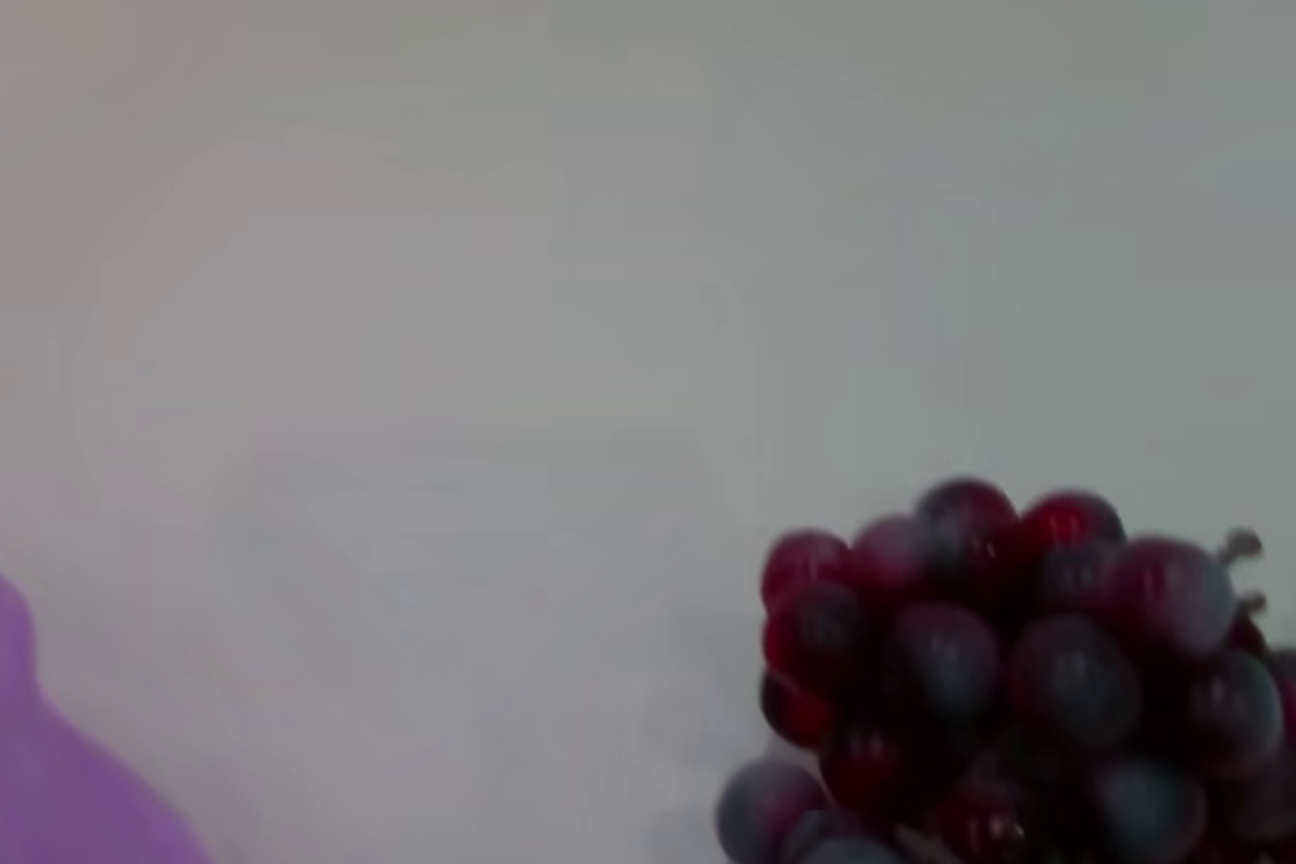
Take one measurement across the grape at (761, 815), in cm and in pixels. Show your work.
Physical size ~ 1.8 cm
Endpoints: (729, 859), (797, 766)
Size in pixels = sqrt((797 - 729)**2 + (859 - 766)**2) = 115 px
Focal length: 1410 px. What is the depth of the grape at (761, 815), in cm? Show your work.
Distance from the camera = focal length * physical size / size in pixels = 1410 * 1.8 / 115 = 22.1 cm
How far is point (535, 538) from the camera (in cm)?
29.3
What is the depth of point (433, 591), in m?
0.285
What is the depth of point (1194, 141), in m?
0.371
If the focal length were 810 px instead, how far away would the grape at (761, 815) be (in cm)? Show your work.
Distance from the camera = focal length * physical size / size in pixels = 810 * 1.8 / 115 = 12.7 cm
